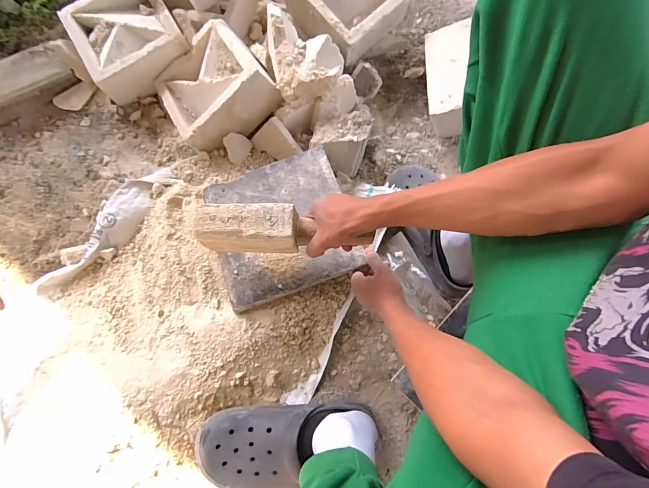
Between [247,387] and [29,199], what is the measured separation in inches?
23.03

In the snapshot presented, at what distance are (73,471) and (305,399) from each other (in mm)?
368

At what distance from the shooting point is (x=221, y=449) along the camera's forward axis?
0.498 metres

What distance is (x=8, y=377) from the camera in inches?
23.30

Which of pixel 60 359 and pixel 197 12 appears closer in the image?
pixel 60 359

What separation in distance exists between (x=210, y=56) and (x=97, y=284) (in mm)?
489

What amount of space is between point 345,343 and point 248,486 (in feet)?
0.851

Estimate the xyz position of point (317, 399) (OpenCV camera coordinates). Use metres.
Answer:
(-0.013, 0.266, 0.598)

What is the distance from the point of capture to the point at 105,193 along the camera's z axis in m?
0.678

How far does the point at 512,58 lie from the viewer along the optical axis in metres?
0.350

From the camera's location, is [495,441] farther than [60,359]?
No

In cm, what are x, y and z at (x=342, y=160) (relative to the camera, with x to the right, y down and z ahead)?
(3.6, -16.5, 69.1)

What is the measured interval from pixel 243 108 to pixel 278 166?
0.135 m

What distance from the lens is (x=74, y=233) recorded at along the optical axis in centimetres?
69.0

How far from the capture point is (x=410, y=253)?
65.3 centimetres

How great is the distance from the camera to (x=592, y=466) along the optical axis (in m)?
0.187

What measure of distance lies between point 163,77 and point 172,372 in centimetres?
59.8

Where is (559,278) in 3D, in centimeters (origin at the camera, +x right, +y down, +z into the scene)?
(22.6, 3.3, 33.6)

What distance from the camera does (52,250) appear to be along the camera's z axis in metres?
0.679

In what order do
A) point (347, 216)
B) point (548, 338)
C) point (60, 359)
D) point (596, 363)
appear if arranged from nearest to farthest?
point (596, 363), point (548, 338), point (347, 216), point (60, 359)

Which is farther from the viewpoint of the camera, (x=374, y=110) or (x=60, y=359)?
(x=374, y=110)

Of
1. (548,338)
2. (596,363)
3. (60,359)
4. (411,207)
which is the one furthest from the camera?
(60,359)

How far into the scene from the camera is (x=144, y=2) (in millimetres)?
762
